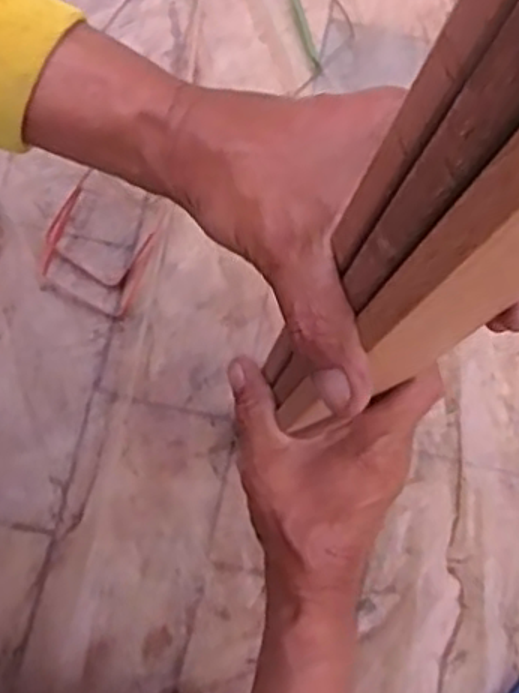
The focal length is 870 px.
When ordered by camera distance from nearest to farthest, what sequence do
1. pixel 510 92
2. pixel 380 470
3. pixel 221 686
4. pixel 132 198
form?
1. pixel 510 92
2. pixel 380 470
3. pixel 221 686
4. pixel 132 198

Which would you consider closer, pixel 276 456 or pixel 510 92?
pixel 510 92

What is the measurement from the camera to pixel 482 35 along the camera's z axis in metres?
0.14

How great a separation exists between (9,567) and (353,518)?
276mm

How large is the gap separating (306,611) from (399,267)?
22.1 cm

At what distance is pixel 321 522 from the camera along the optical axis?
39.8 centimetres

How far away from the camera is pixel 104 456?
58.7 centimetres

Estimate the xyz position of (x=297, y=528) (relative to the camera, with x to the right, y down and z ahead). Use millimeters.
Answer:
(18, 82, 394)

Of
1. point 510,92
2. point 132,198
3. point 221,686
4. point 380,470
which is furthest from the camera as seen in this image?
point 132,198

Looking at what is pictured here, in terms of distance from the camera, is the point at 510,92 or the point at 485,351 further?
the point at 485,351

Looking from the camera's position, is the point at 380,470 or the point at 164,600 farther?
the point at 164,600

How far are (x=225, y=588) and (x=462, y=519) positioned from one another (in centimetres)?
16.1

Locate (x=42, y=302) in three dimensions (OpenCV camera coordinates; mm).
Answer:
(-149, -31, 608)

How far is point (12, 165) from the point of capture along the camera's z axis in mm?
624

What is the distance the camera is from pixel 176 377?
0.60 metres

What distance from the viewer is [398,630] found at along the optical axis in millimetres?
562

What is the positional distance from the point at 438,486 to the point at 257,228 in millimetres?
363

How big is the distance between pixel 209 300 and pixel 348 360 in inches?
13.87

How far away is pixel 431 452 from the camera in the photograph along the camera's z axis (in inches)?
22.96

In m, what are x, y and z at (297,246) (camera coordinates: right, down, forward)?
(0.011, -0.029, 0.254)

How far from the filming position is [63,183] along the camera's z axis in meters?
0.62

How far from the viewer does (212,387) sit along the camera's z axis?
0.59 metres
